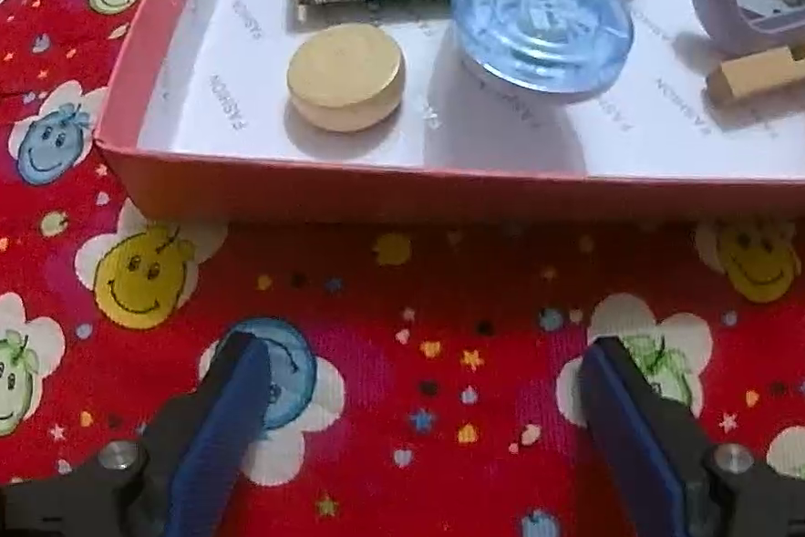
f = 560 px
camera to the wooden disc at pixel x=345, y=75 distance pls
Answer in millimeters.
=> 138 millimeters
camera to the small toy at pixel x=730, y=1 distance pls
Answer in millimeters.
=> 152 millimeters
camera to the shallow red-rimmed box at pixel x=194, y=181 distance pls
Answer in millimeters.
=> 110 millimeters
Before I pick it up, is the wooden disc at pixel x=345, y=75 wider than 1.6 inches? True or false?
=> false
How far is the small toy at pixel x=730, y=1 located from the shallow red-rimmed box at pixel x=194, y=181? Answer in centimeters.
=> 16.3 centimeters
